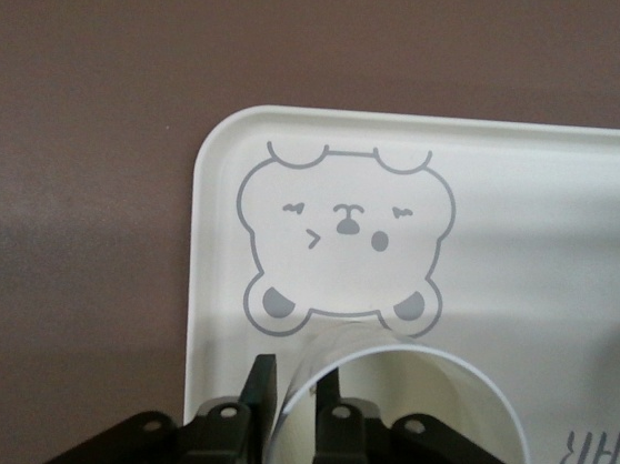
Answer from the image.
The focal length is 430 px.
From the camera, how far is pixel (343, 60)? Around 0.207 m.
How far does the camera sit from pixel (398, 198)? Maybe 0.204 m.
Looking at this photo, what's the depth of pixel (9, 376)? Estimated at 0.197 m.
